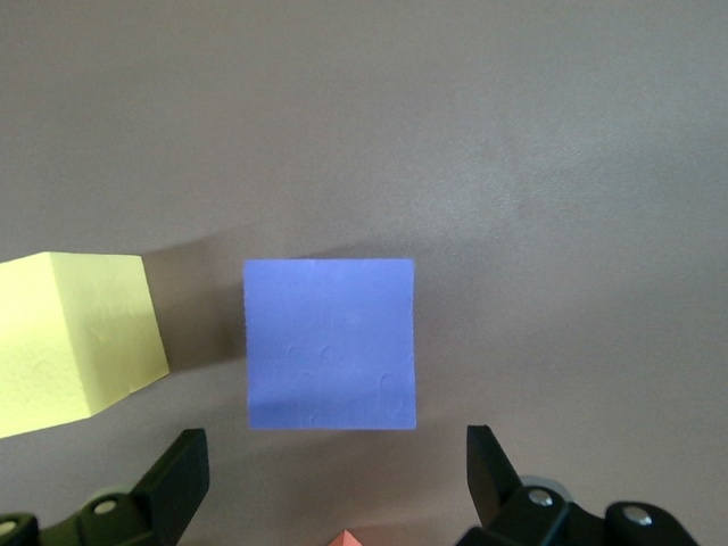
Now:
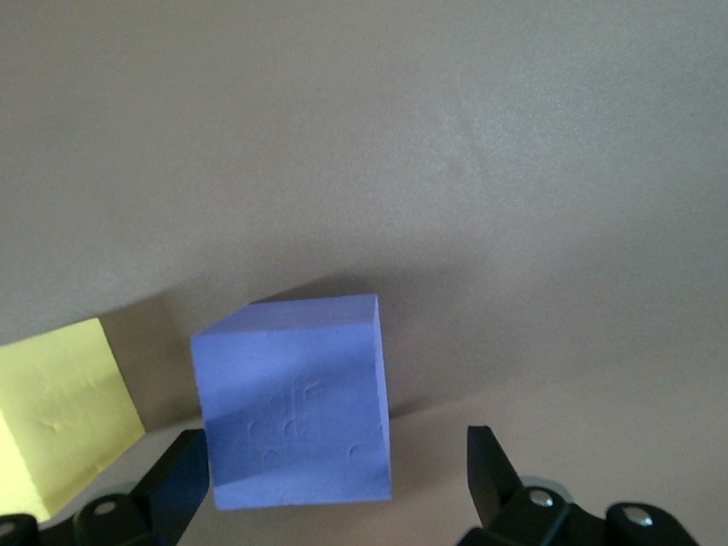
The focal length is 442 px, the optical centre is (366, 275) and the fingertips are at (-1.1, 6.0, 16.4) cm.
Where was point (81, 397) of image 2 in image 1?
[122, 321]
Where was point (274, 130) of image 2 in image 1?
[329, 101]
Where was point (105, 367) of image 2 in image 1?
[142, 302]
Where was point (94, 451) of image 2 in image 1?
[129, 372]
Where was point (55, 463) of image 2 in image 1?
[97, 370]
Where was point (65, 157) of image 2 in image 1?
[134, 105]
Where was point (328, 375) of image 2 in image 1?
[367, 305]
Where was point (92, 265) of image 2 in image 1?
[142, 206]
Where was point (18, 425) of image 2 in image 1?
[73, 326]
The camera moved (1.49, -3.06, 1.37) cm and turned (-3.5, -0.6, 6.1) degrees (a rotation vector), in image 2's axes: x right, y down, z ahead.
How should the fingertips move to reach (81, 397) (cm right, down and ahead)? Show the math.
In image 1: (122, 321)
Lens distortion: small
Without the rotation = (122, 321) rotated by (3.5, 0.6, -6.1) degrees = (134, 319)
Parallax in y = 319 − 397 = -78 px
Pixels from centre = 319 − 275 = 44 px
Depth = (focal length × move down − pixels from centre × move ahead) ÷ parallax = (442 × (-3.06) − 44 × 1.37) ÷ (-78) = (-1352.52 − 60.28) ÷ (-78) = -1412.8 ÷ (-78) = 18.1 cm
Right of the camera ≈ -11.8 cm
Down from the camera ≈ 5.1 cm
Offset = (right, down, depth) − fingertips = (-11.8, 5.1, 18.1) − (-1.1, 6.0, 16.4) = (-10.7, -0.9, 1.7) cm
Would the fingertips close on that exact spot? no
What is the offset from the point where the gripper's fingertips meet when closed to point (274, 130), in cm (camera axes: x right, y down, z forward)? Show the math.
In image 1: (329, 101)
Lens distortion: small
Without the rotation = (329, 101) rotated by (3.5, 0.6, -6.1) degrees = (313, 74)
Parallax in y = 74 − 130 = -56 px
Pixels from centre = 74 − 275 = -201 px
Depth = (focal length × move down − pixels from centre × move ahead) ÷ parallax = (442 × (-3.06) − (-201) × 1.37) ÷ (-56) = (-1352.52 − (-275.37)) ÷ (-56) = -1077.15 ÷ (-56) = 19.2 cm
Right of the camera = (x − centre x) × depth ÷ focal length = (274 − 366) × 19.2 ÷ 442 = -4.0 cm
Down from the camera = (y − centre y) × depth ÷ focal length = (130 − 275) × 19.2 ÷ 442 = -6.3 cm
Offset = (right, down, depth) − fingertips = (-4.0, -6.3, 19.2) − (-1.1, 6.0, 16.4) = (-2.9, -12.3, 2.8) cm
Would the fingertips close on that exact spot? no
